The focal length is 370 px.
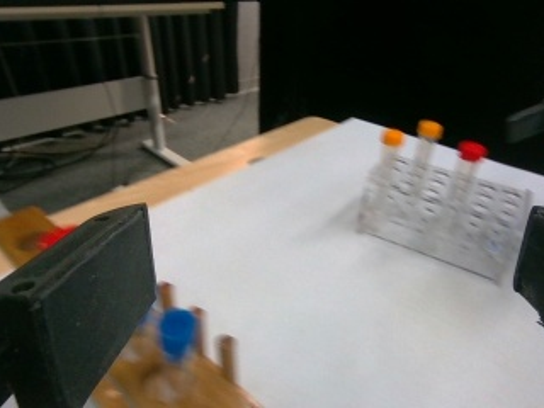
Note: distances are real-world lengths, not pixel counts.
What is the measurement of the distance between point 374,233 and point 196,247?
19.5 cm

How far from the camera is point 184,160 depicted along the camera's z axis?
1.83m

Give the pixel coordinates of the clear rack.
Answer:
(449, 223)

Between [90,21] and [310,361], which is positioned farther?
[90,21]

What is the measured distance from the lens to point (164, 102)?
7.840 ft

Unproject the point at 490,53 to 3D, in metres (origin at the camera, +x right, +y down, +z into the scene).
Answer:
(0.595, -0.411, 0.959)

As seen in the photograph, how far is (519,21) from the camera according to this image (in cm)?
88.3

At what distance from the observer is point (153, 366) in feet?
0.60

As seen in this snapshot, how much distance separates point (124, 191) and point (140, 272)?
46.6 centimetres

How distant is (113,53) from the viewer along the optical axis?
6.608 ft

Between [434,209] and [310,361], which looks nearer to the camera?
[310,361]

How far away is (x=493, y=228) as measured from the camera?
0.33 metres

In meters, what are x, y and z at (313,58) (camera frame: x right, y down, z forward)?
(0.176, -0.608, 1.533)

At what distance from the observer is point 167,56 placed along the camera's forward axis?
2.27 metres

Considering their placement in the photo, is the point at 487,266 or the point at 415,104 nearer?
the point at 487,266

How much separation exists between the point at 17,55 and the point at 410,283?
1.98m

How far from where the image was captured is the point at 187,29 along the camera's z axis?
228.1 centimetres

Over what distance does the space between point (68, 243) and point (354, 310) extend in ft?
0.94
